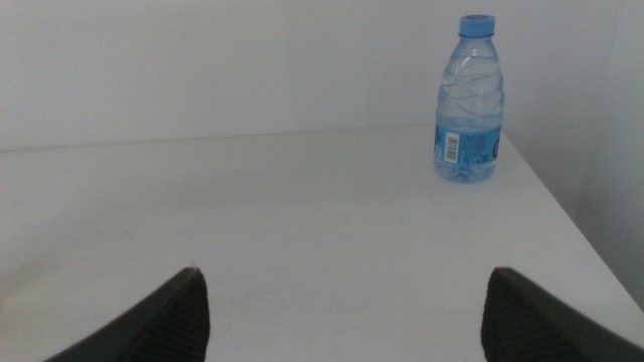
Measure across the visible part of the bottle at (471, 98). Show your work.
True span ≈ 6.1 cm
Edge pixels: (439, 94), (503, 102)
Apparent span = √((503 - 439)² + (102 - 94)²) = 64 px
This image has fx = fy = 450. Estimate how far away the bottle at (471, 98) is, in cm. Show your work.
Depth = focal length · true span / apparent span = 450 · 6.1 / 64 = 42.9 cm
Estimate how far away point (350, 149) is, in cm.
57.8
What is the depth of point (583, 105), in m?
0.61
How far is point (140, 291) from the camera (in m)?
0.38
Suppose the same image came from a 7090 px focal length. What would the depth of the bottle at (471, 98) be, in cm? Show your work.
Depth = focal length · true span / apparent span = 7090 · 6.1 / 64 = 675.8 cm
